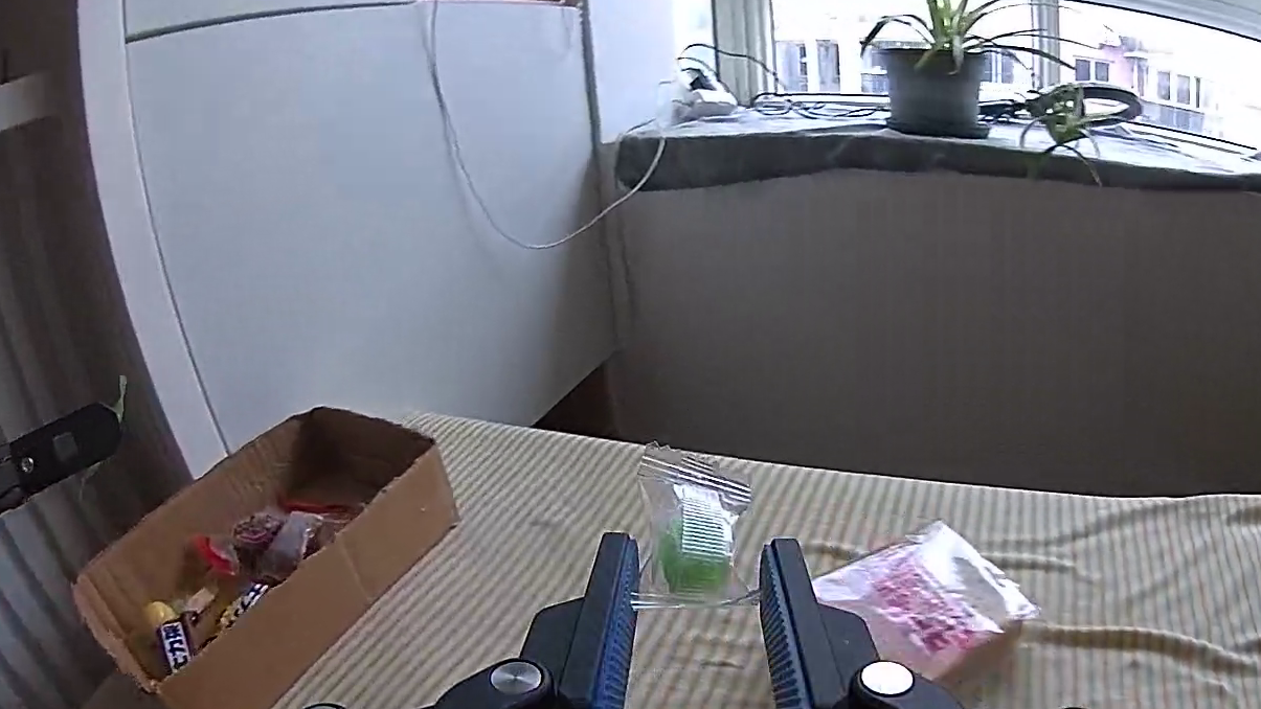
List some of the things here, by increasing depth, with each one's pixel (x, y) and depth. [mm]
wrapped snack: [695, 508], 133 mm
wrapped snack: [172, 638], 275 mm
wrapped snack: [929, 602], 284 mm
wrapped snack: [218, 555], 350 mm
wrapped snack: [296, 539], 352 mm
wrapped snack: [252, 536], 363 mm
white cabinet: [320, 238], 469 mm

